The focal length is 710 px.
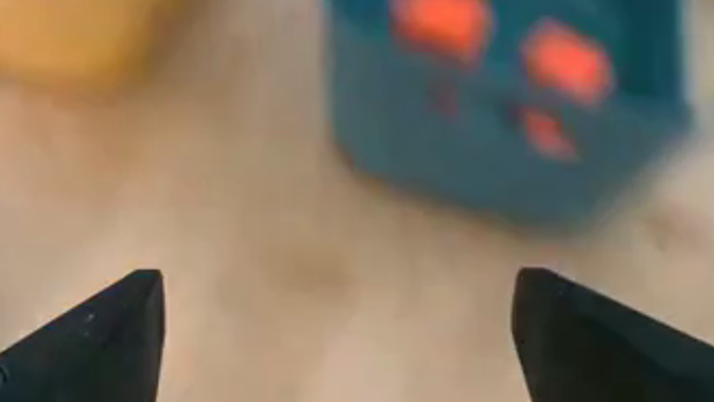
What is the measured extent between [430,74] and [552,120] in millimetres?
41

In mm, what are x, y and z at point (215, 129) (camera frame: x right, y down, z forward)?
(-62, -31, 304)

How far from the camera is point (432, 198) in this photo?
29.3 cm

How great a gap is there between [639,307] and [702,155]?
0.096 m

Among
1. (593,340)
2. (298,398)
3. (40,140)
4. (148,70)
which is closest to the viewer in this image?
(593,340)

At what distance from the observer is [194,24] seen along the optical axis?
34.7cm

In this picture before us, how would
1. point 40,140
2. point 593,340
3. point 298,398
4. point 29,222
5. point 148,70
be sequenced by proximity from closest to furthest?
point 593,340, point 298,398, point 29,222, point 40,140, point 148,70

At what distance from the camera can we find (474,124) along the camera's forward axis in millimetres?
246

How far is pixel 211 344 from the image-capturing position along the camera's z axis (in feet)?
0.789

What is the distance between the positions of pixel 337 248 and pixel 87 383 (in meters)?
0.203

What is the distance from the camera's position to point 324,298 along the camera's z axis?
0.849 ft

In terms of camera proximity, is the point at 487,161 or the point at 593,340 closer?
the point at 593,340

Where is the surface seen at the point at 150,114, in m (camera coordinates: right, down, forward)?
(-0.092, -0.039, 0.304)

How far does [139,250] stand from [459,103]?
0.128 m

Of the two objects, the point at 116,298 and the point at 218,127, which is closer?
the point at 116,298

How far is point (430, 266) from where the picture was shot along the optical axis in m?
0.275

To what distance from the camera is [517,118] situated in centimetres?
23.8

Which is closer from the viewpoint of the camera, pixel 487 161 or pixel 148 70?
pixel 487 161

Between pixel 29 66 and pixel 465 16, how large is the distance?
0.185 meters

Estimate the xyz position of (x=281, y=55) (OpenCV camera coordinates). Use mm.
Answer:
(-38, -71, 340)

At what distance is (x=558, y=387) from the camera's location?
0.317ft

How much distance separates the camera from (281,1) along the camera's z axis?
1.205ft
